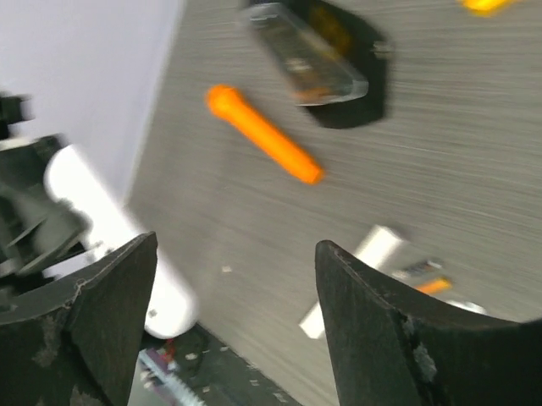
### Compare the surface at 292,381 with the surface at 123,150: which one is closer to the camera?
The surface at 292,381.

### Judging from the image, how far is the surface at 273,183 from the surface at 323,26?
Approximately 22.5 cm.

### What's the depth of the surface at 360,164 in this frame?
Approximately 44.9 cm.

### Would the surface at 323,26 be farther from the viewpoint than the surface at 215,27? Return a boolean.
False

